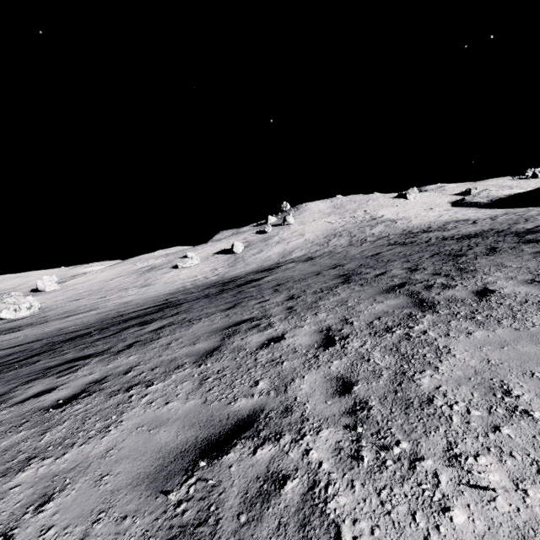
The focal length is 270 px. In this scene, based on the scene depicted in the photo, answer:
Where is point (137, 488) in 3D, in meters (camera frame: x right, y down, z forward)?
(-1.09, 1.78, 2.21)

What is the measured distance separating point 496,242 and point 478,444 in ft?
37.7

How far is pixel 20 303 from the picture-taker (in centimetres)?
3066

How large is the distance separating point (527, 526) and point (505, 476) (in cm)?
31

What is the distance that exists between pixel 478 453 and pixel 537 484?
1.02ft

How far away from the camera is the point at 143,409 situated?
3.40 metres

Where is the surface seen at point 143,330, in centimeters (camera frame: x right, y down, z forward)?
(-404, 192, 859)

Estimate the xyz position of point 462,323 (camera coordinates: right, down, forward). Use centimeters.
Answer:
(287, 80, 402)

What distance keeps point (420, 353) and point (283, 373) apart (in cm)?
179

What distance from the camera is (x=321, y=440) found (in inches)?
92.0

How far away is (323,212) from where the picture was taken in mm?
72562

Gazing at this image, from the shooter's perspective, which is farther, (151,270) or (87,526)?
(151,270)

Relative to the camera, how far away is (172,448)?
258 cm

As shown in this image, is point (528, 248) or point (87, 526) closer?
point (87, 526)

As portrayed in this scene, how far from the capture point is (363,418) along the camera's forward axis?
2494 millimetres

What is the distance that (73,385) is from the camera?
476cm

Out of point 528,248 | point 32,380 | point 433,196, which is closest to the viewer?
point 32,380

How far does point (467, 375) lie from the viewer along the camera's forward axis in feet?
9.19

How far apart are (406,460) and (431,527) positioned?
1.49ft

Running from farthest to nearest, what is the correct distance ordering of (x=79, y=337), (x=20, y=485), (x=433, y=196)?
(x=433, y=196) > (x=79, y=337) > (x=20, y=485)

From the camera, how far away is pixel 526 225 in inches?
546

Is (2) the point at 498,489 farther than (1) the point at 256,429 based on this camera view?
No

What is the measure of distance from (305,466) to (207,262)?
45294mm
